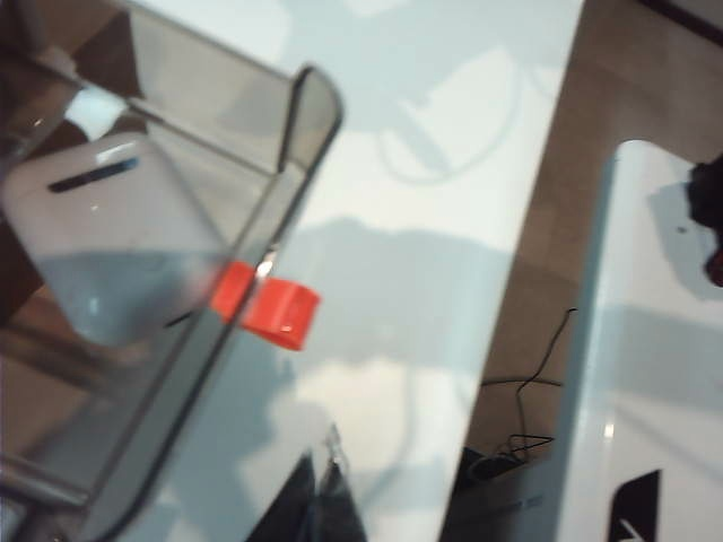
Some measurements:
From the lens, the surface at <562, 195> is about 141.7 cm away.
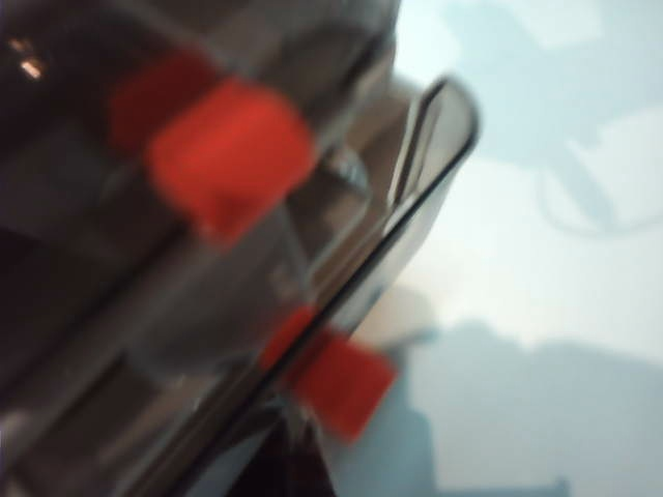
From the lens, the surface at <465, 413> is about 20.9 cm away.
